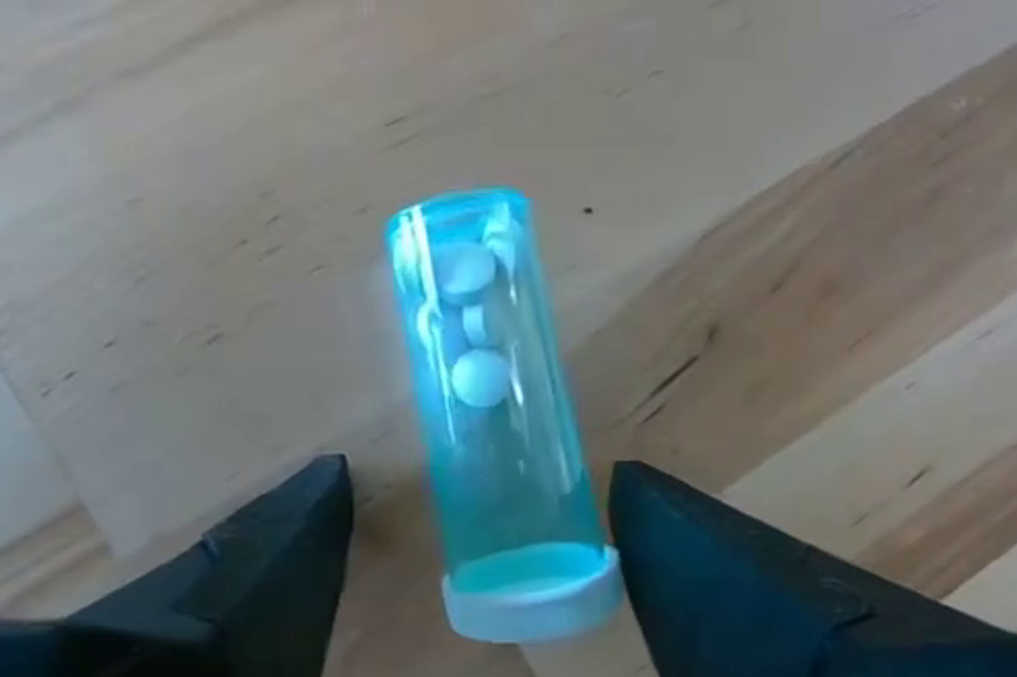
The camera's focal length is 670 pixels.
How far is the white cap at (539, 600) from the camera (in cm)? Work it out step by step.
True size: about 2.5 cm
Edges: (449, 618), (621, 584)
Size in pixels = sqrt((621 - 449)^2 + (618 - 584)^2) = 175 px
Distance from the camera = focal length * true size / size in pixels = 670 * 2.5 / 175 = 9.6 cm
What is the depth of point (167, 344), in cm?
10.6
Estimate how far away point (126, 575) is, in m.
0.105
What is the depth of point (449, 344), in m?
0.100
